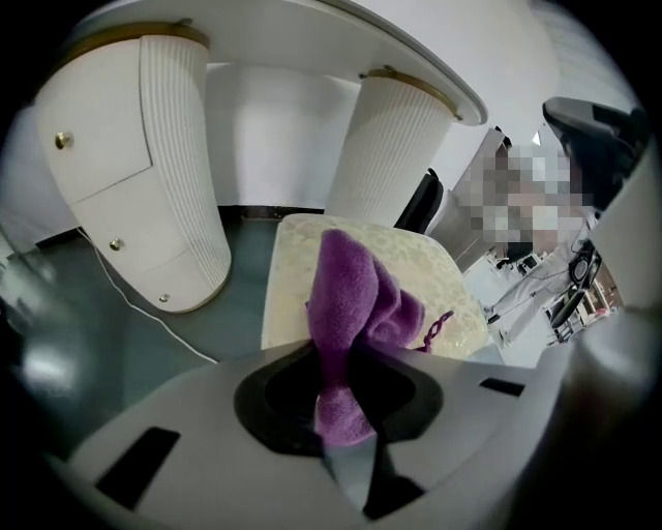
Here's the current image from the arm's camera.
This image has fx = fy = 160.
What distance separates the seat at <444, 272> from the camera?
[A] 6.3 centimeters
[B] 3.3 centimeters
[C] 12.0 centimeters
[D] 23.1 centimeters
D
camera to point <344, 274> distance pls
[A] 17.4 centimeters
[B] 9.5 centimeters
B
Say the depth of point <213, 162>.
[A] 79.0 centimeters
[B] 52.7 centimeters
B
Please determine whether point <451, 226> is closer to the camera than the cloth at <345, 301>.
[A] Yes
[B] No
B
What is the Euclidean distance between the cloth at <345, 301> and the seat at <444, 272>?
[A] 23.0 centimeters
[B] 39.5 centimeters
A
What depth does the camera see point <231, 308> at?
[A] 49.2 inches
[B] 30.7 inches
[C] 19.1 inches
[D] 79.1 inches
C
